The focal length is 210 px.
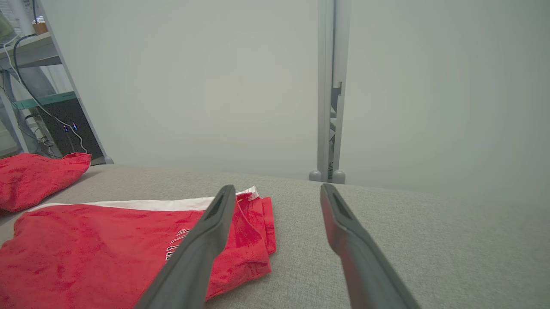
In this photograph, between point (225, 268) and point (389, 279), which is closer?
point (389, 279)

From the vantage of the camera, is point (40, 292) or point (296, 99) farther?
point (296, 99)

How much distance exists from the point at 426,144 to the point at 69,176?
0.866m

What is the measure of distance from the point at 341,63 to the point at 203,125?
0.493m

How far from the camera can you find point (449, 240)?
238 millimetres

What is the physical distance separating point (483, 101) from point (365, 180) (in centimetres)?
34.1

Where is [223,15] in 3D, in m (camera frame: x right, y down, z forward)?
(-0.141, -0.431, 0.577)

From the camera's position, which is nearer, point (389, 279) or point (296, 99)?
point (389, 279)

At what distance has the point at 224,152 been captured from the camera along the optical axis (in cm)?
78.0

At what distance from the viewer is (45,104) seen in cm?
119.6

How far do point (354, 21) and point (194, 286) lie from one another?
631 millimetres

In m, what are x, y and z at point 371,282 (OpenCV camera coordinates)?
(0.029, 0.033, 0.062)

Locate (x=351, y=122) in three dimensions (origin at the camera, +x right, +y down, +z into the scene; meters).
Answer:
(0.223, -0.139, 0.608)

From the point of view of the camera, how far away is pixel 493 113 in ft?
1.583

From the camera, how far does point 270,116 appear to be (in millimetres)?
665

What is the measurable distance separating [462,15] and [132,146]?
1.158 meters

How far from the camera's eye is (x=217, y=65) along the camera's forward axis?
64.7cm

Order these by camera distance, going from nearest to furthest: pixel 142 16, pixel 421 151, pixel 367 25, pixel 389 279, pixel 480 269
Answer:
pixel 389 279
pixel 480 269
pixel 367 25
pixel 421 151
pixel 142 16

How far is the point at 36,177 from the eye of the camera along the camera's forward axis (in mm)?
393

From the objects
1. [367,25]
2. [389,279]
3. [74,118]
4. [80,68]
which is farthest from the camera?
[74,118]

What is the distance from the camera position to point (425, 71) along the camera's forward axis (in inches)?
19.54

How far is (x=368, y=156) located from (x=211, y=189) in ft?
1.573

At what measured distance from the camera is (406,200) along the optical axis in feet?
1.041
